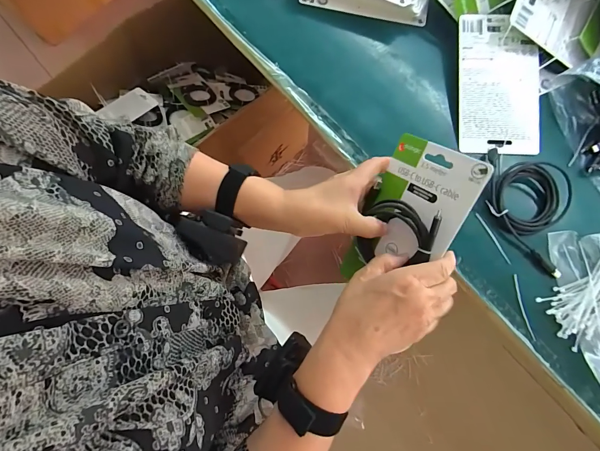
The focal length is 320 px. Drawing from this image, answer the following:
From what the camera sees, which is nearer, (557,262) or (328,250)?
(557,262)

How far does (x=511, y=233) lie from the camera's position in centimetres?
37.2

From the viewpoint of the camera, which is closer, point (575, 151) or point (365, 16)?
point (575, 151)

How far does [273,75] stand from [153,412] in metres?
0.389

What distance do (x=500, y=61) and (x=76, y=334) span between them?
526 mm

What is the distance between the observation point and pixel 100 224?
8.44 inches

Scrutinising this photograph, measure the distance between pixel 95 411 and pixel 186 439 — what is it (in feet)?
0.251

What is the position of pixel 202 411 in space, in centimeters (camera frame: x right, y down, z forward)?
(-7.6, 14.4, 24.5)

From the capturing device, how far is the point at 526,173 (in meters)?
0.387

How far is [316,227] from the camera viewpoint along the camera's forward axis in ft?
1.050

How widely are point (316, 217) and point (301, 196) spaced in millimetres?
26

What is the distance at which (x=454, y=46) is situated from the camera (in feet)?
1.368

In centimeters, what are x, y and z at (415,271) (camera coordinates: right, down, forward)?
(10.5, 4.1, 28.7)

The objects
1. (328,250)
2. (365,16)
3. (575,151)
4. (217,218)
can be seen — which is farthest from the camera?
(328,250)

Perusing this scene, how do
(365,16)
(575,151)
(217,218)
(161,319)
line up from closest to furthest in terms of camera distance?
(161,319), (217,218), (575,151), (365,16)

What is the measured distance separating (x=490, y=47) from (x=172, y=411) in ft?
1.719

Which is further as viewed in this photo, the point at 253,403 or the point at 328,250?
the point at 328,250

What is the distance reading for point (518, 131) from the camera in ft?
1.314

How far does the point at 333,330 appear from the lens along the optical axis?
0.283m

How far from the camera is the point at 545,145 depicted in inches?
16.72

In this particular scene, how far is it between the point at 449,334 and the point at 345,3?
113.7 centimetres

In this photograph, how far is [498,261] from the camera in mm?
366

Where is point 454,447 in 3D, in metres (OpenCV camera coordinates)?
(0.478, 0.685, 0.974)
